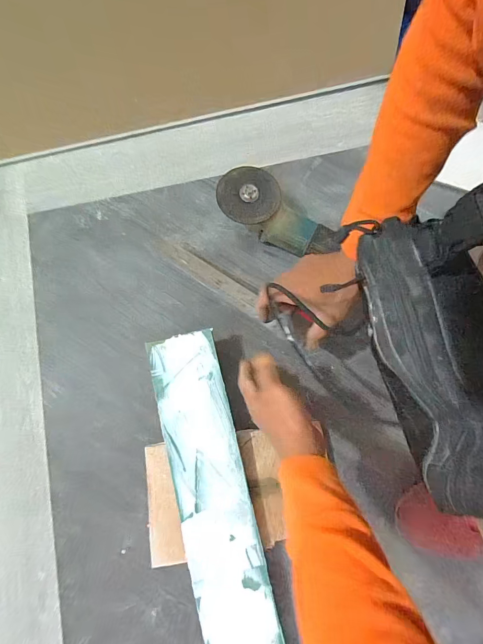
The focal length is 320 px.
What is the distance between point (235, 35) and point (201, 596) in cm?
72.9

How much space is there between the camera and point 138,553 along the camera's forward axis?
1.565 feet

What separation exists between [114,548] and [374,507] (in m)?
0.387

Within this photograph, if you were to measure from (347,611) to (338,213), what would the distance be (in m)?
0.554

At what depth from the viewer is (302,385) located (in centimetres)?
53.1

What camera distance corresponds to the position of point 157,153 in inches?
24.57

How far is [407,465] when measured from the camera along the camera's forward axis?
504 mm

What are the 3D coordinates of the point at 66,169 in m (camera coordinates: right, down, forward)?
(-0.329, -0.288, 0.606)

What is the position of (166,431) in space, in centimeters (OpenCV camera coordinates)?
(-10.4, 15.3, 45.7)

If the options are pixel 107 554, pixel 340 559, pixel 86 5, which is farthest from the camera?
pixel 107 554

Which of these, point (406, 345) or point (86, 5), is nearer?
point (406, 345)

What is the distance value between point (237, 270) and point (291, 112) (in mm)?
356

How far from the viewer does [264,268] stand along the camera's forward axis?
576 millimetres

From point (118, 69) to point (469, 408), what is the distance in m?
0.634

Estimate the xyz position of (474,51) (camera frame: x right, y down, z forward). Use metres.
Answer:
(0.170, -0.198, 0.228)

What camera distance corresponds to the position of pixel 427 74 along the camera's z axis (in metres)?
0.247

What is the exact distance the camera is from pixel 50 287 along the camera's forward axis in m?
0.568

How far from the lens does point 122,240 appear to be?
0.587 metres

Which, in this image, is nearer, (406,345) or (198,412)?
(406,345)

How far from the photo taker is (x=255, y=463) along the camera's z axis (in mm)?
486

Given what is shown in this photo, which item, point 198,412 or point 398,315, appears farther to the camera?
point 198,412

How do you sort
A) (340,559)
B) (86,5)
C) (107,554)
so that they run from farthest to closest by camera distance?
(107,554) > (86,5) > (340,559)

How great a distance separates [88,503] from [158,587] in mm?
154
